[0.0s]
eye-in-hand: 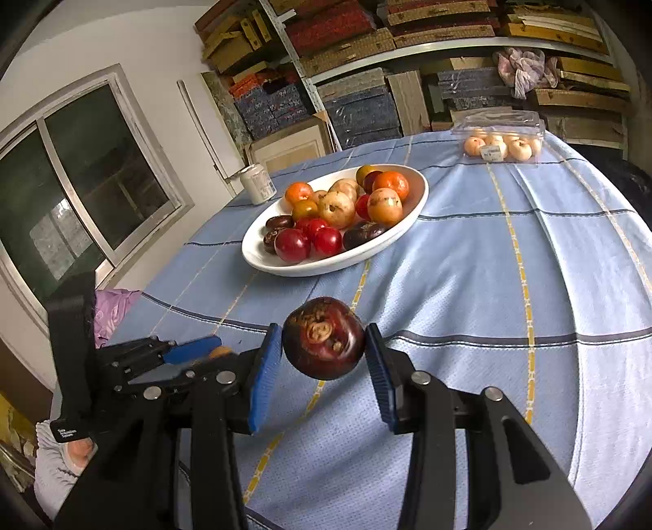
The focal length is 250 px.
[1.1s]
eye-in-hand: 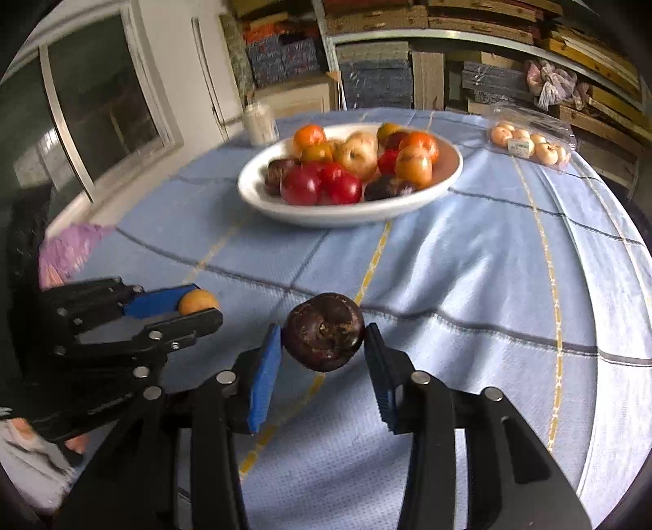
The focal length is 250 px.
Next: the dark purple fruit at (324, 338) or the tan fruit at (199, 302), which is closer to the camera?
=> the dark purple fruit
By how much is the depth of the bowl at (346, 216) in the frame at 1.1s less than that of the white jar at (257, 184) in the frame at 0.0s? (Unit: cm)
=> 34.7 cm
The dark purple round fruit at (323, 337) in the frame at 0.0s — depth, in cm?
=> roughly 10.6 cm
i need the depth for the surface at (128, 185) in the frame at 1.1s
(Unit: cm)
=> roughly 92.0 cm
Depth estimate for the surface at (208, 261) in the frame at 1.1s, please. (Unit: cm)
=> roughly 22.9 cm
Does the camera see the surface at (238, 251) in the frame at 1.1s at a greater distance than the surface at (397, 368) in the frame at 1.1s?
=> yes
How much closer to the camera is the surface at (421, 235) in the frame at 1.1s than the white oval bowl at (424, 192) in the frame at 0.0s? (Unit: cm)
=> 5.3 cm
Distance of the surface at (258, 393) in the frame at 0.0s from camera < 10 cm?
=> yes
